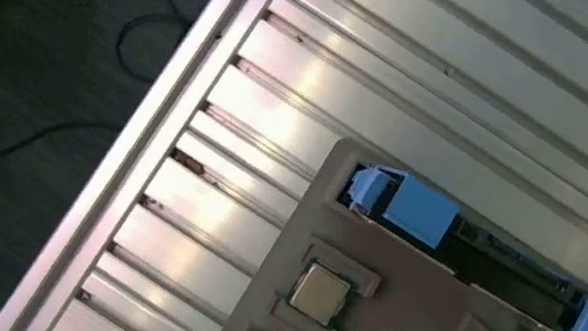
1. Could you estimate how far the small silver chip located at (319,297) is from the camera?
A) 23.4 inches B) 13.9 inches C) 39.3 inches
B
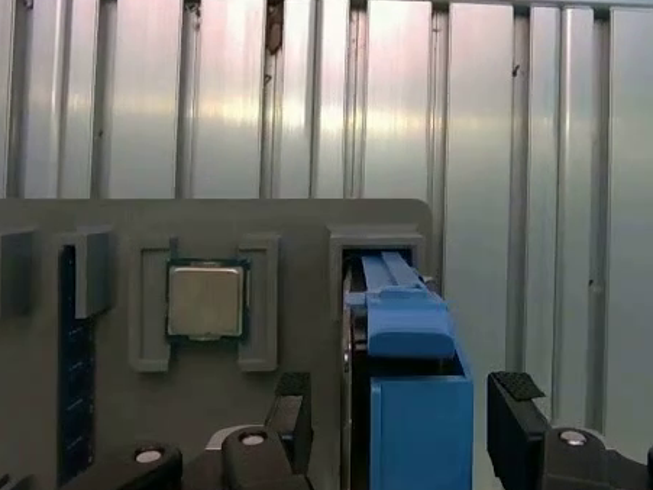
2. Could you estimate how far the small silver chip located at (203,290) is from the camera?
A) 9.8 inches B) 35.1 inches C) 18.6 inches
A
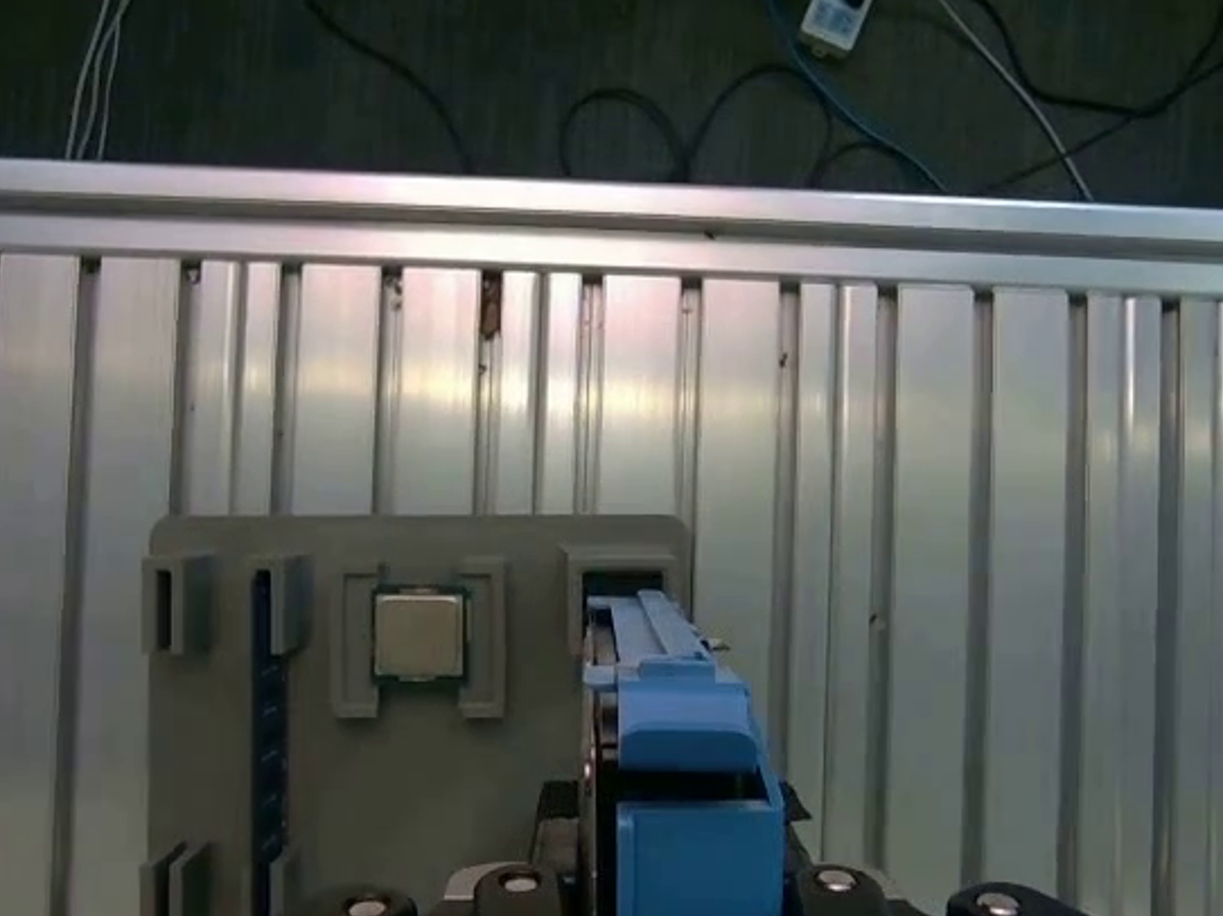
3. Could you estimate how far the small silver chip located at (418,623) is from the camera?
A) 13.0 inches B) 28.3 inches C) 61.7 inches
A
